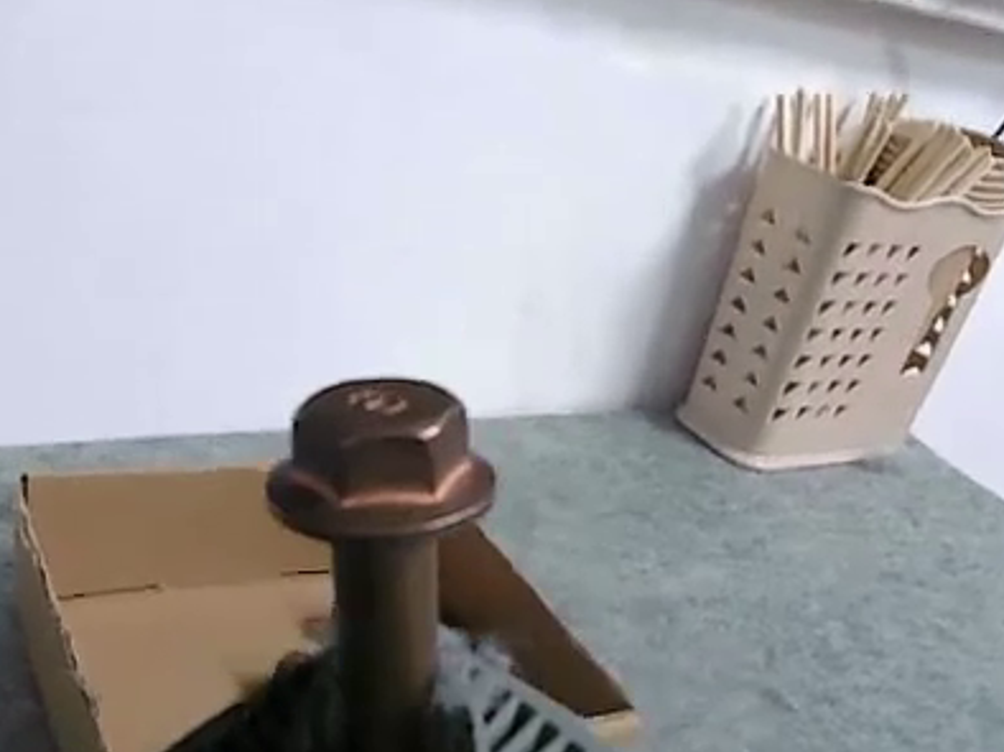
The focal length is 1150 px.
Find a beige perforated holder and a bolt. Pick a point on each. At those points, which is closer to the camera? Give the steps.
Beige perforated holder: pixel (854, 286), depth ≈ 58.2 cm
Bolt: pixel (383, 475), depth ≈ 10.3 cm
Compare the depths: 10.3 < 58.2
Closer: bolt
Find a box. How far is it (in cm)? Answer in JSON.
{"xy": [169, 592], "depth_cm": 41.4}
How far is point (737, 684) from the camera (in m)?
0.449
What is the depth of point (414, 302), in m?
0.547
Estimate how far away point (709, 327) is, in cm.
66.4
